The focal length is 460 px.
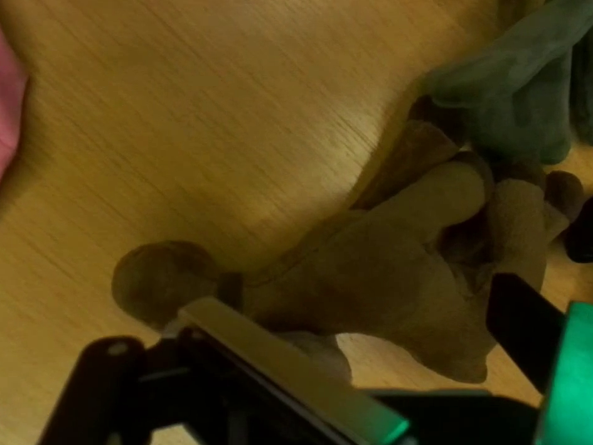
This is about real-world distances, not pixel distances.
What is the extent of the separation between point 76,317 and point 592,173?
0.948 feet

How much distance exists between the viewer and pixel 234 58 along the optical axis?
22.4 cm

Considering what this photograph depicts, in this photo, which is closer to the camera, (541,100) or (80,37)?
(80,37)

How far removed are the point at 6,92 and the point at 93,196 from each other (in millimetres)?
57

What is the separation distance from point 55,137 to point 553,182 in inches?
9.64

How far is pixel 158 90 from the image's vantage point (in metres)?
0.218

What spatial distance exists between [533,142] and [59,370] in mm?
266

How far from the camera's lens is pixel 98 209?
0.712 feet

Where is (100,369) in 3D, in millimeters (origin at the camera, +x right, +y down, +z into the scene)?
(-40, 30, 92)

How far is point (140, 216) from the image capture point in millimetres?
221

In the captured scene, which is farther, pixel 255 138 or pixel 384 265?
pixel 255 138

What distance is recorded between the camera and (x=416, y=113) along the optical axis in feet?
0.776

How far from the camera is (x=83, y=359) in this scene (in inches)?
3.77

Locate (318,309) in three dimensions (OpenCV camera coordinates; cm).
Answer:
(0.9, 3.7, 19.5)

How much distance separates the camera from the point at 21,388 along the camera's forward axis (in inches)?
8.53

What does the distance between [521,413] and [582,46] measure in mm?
219

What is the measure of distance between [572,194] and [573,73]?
6.5 centimetres

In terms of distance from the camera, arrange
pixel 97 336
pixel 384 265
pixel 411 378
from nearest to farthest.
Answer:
1. pixel 384 265
2. pixel 97 336
3. pixel 411 378

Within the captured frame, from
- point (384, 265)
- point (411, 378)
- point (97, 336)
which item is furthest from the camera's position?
point (411, 378)

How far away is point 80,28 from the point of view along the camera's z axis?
0.210 meters

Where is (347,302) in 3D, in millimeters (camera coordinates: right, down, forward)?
(21, 33, 194)

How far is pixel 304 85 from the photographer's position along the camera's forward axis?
0.231 meters

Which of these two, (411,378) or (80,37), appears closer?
(80,37)
